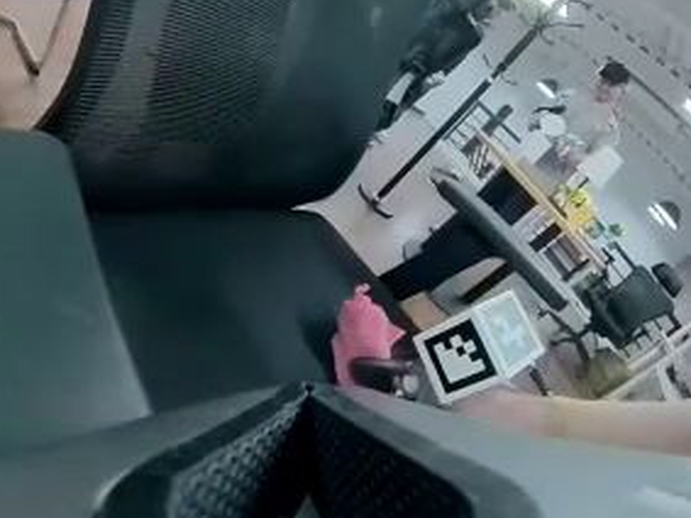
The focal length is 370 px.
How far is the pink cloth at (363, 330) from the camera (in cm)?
43.4
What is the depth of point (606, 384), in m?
2.137
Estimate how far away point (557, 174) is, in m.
1.590
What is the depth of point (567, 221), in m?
1.433
